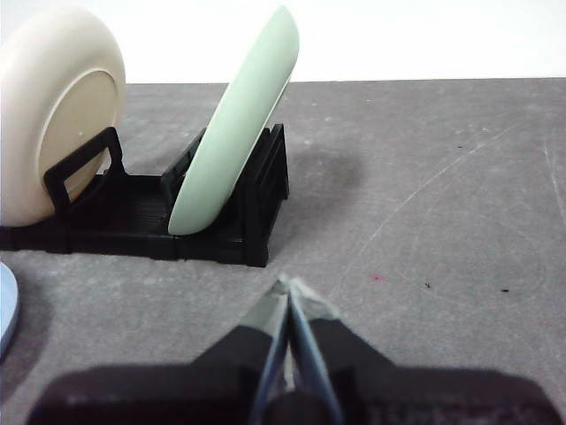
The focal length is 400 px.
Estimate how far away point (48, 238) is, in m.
0.35
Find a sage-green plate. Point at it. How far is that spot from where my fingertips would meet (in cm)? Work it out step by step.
Where the fingertips would meet: at (289, 288), depth ≈ 13.4 cm
Sage-green plate: at (248, 102), depth ≈ 24.0 cm
Ahead = object depth - fingertip depth = 24.0 - 13.4 = 10.6 cm
Right of the fingertips ≈ -2.5 cm
Down from the fingertips ≈ -9.2 cm
Straight-line distance = √(ahead² + right² + down²) = √(10.6² + (-2.5)² + (-9.2)²) = 14.3 cm
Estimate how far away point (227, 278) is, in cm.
31.5
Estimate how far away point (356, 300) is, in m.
0.29
